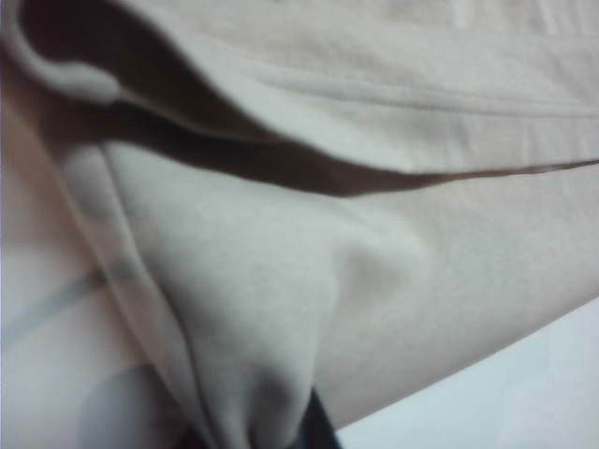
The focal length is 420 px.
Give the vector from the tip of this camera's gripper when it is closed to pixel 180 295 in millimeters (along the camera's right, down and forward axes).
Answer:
(-19, -23, -1)

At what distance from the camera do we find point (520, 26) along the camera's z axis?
0.575 feet

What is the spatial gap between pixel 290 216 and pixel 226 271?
0.026m

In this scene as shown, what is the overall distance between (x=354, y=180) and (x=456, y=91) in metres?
0.052

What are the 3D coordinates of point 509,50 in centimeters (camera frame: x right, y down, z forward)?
(8.0, -7.0, 16.9)

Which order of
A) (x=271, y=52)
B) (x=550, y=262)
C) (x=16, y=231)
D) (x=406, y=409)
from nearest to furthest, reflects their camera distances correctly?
(x=16, y=231) < (x=271, y=52) < (x=406, y=409) < (x=550, y=262)

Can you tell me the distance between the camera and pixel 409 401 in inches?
5.51

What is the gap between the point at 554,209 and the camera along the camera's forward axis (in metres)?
0.183

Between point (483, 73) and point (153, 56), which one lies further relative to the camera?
point (483, 73)

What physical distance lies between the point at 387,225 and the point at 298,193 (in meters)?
0.033

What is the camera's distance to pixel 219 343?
94 mm

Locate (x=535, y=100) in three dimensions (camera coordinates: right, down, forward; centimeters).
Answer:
(9.4, -5.2, 17.6)

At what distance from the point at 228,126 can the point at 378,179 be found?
5.2 centimetres

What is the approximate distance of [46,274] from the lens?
0.087 m

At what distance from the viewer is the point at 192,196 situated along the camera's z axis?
10.0cm

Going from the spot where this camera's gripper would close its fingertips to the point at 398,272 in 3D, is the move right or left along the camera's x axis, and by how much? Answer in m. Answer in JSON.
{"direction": "right", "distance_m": 0.038}

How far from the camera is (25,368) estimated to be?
0.275 feet

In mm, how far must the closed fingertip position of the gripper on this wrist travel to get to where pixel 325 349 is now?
28

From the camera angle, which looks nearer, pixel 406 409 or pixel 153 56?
pixel 153 56

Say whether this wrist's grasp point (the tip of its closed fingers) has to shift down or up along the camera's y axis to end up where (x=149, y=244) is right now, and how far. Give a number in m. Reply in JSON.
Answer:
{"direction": "up", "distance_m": 0.034}

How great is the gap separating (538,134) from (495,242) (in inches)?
2.13

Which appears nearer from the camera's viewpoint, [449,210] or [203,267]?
[203,267]

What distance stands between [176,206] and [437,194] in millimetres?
94

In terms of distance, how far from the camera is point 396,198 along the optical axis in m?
0.141

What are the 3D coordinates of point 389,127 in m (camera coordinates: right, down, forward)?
(0.026, -0.031, 0.136)

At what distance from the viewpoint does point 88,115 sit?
0.299 feet

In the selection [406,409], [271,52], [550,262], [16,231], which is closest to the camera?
[16,231]
